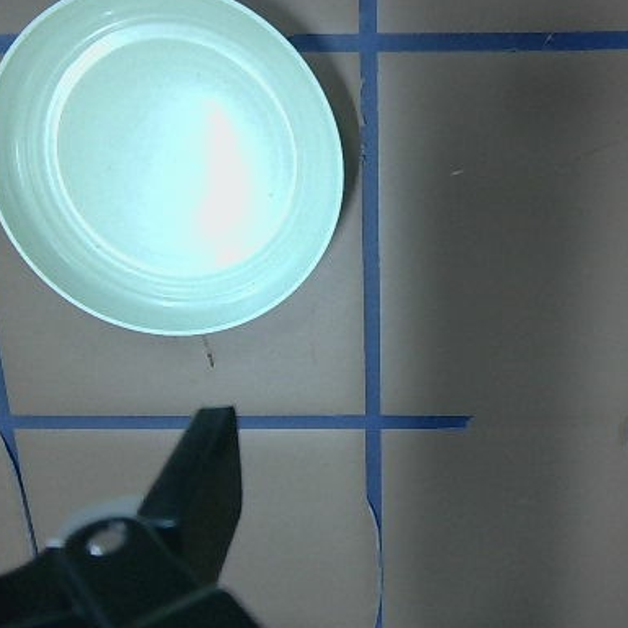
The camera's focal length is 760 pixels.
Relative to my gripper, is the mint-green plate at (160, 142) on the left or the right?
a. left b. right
a
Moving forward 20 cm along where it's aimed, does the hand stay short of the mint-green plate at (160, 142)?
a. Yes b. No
a
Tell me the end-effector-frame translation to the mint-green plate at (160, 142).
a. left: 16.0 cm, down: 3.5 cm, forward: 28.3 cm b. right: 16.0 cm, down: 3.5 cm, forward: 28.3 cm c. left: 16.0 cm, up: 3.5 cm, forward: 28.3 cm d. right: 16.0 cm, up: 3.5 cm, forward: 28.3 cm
c
